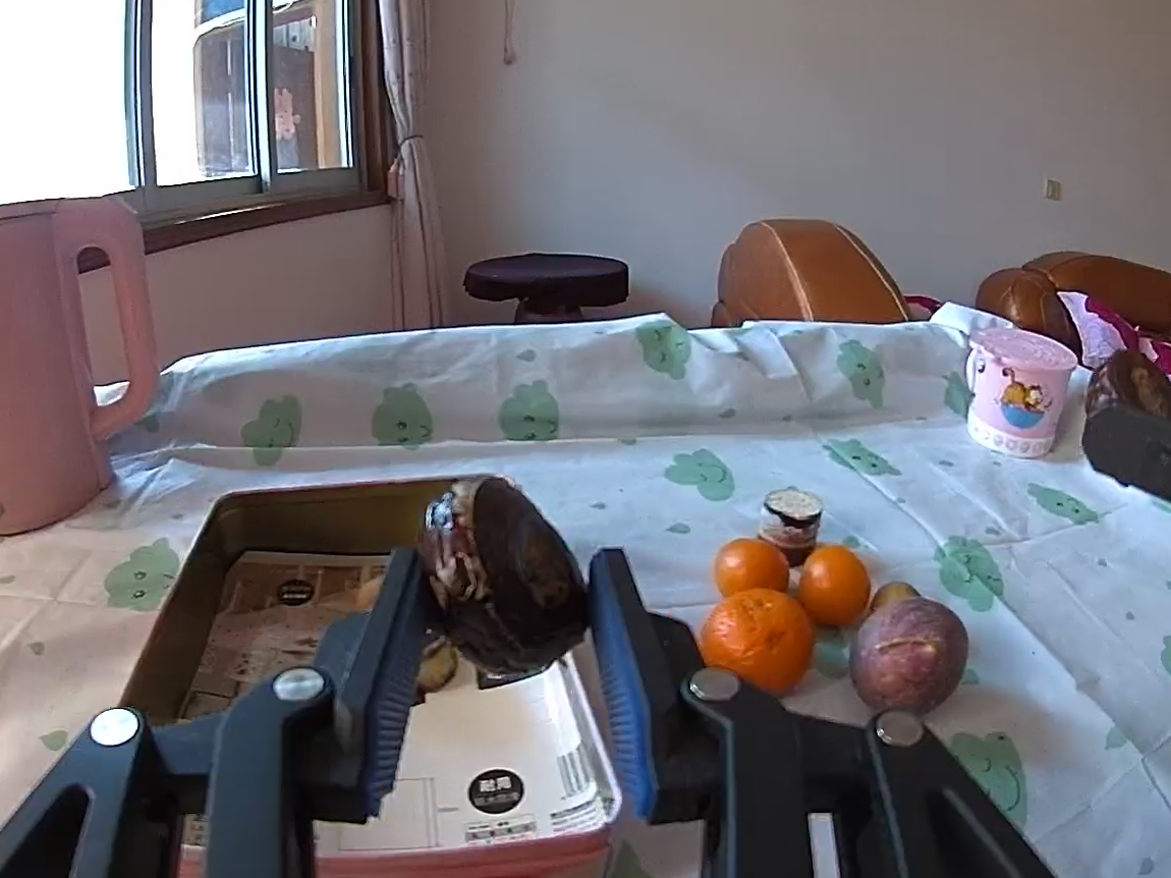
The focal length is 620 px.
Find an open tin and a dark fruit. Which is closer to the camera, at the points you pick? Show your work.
Open tin: pixel (189, 590), depth ≈ 23.0 cm
Dark fruit: pixel (510, 595), depth ≈ 10.5 cm
Comparison: 10.5 < 23.0
Closer to the camera: dark fruit
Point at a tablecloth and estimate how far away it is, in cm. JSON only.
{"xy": [16, 630], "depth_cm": 22.5}
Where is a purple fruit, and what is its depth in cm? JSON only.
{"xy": [906, 652], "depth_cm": 17.5}
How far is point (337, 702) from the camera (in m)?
0.07
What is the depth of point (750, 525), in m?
0.33
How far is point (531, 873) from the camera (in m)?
0.12
